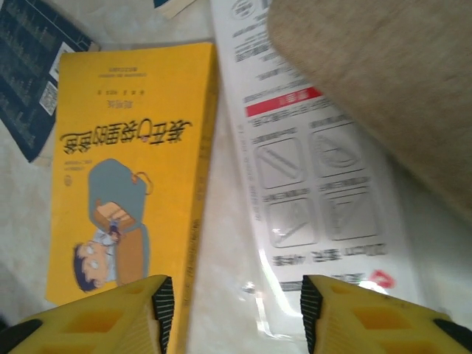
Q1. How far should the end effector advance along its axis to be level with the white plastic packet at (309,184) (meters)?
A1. Approx. 0.067 m.

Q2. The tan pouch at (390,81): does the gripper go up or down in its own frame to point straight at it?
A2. Move the gripper up.

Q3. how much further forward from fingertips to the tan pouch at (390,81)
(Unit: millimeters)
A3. I'd say 43 mm.

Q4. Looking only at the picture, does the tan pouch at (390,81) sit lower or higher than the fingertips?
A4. In the picture, the tan pouch at (390,81) appears higher than the fingertips.

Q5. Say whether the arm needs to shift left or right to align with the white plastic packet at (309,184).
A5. I'm going with right.

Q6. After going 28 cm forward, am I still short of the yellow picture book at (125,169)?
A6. no

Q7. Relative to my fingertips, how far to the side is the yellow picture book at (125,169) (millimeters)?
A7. Best guess: 81 mm left.

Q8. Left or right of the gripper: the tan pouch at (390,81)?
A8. Should be right.

